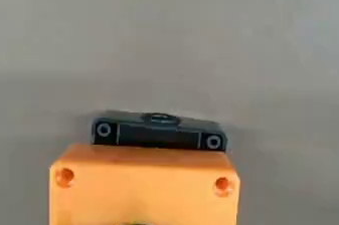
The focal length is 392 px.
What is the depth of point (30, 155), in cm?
23.6
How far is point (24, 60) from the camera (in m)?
0.227
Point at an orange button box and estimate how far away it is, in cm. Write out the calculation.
Pixel: (143, 213)
Opposite edges: (48, 217), (236, 217)
Span in the image = 236 − 48 = 188 px
Real span ≈ 7.7 cm
Distance = focal length × real span / span in the image = 392 × 7.7 / 188 = 16.1 cm
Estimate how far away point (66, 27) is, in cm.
22.3
